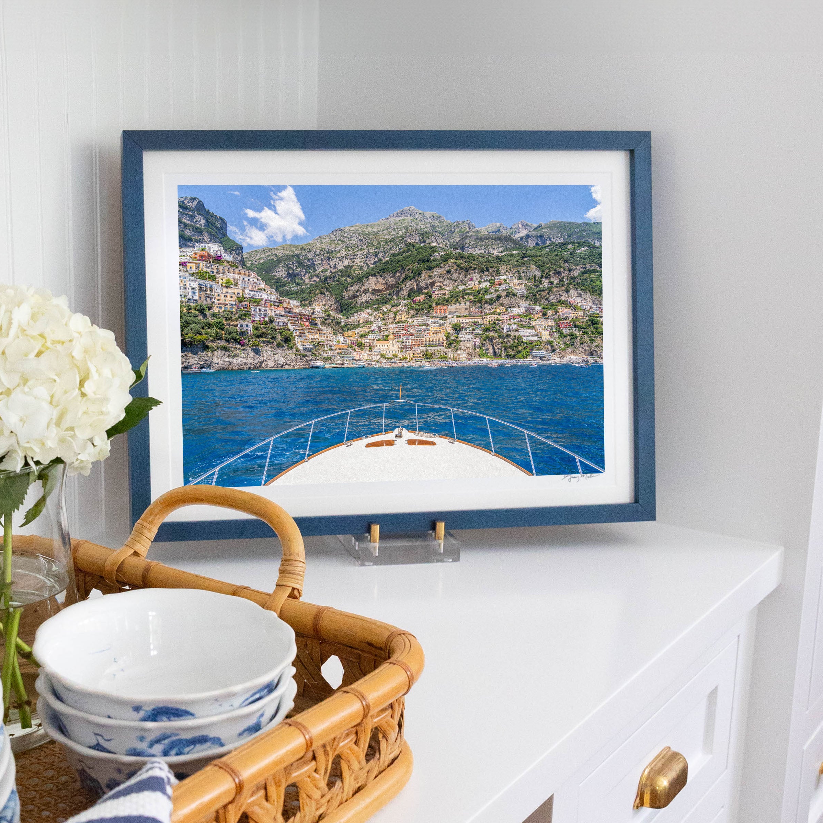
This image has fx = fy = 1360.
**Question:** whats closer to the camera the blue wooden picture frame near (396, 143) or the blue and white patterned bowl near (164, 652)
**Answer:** The blue and white patterned bowl.

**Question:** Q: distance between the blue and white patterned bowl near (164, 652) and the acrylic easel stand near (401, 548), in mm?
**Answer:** 428 millimetres.

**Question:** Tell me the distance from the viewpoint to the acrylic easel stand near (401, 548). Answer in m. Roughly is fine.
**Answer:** 1.25 metres.

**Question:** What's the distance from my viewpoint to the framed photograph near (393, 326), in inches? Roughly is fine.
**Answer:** 50 inches.

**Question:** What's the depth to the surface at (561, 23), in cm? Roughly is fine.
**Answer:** 134 centimetres.

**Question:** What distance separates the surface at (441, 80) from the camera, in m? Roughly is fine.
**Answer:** 1.42 metres.

